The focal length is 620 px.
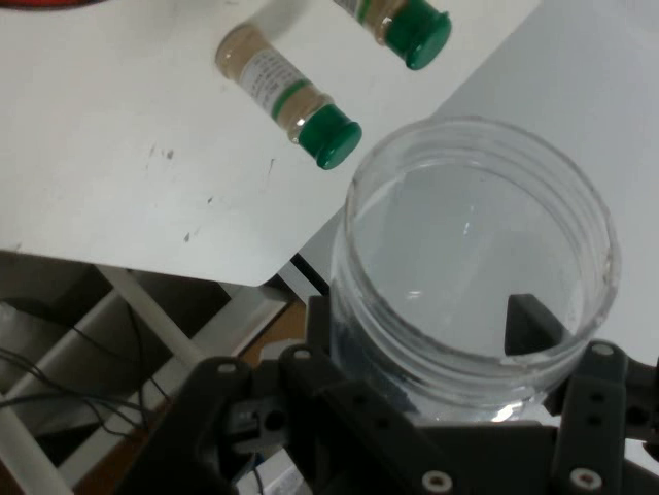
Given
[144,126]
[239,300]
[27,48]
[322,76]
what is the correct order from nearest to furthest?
[27,48] < [144,126] < [322,76] < [239,300]

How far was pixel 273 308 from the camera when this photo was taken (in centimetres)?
126.9

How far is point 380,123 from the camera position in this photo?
27.29 inches

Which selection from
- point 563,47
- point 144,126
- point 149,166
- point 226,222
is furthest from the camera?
point 563,47

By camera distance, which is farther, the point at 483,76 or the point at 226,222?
the point at 483,76

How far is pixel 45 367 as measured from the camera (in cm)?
128.2

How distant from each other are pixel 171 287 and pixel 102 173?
1086 mm

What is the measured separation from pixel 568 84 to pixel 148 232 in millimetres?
750

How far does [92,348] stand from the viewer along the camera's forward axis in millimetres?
1298

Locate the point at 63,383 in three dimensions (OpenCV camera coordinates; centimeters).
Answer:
(-56.9, 29.0, 134.0)

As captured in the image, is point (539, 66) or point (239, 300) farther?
point (239, 300)

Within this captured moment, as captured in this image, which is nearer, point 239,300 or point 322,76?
point 322,76

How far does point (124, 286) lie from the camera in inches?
47.48

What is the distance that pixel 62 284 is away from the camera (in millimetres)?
1433

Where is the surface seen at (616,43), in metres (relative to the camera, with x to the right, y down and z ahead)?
(0.435, -0.309, 0.956)

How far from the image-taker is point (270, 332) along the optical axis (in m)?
1.311

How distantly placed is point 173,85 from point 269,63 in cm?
6.2

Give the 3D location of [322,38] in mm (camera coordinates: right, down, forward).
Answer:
(-6, -159, 478)

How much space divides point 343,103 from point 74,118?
0.948 ft

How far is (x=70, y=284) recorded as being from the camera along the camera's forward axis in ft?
4.760

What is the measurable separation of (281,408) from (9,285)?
52.77 inches

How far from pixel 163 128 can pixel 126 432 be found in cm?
95.3

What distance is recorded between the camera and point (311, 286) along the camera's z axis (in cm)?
116.3
